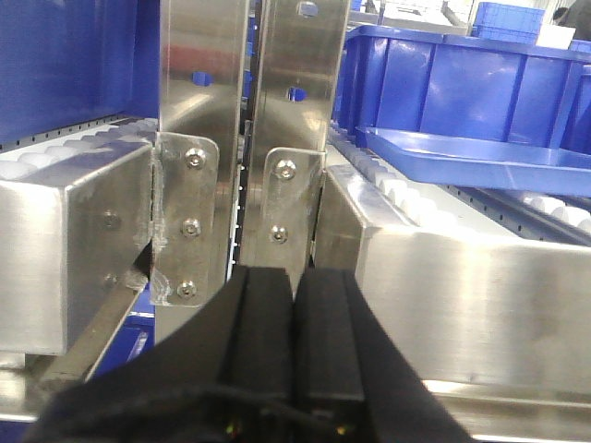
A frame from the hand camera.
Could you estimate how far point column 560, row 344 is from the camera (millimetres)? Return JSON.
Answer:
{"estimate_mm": 193}
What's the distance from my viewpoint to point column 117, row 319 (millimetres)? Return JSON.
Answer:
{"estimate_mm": 303}
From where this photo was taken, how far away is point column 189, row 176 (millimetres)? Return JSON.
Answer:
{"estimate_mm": 289}
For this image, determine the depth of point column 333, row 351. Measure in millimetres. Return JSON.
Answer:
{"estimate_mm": 78}
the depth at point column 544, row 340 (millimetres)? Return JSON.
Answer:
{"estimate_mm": 192}
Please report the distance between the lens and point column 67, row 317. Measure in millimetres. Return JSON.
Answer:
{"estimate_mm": 186}
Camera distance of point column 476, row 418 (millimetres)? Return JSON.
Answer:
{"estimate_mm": 228}
